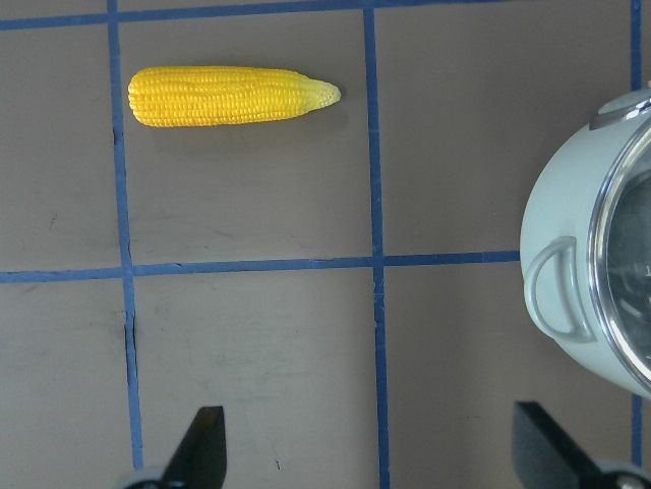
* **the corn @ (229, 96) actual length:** 18.2 centimetres
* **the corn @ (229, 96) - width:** 4.8 centimetres
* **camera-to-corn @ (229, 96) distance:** 39.8 centimetres
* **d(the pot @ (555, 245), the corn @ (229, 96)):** 28.2 centimetres
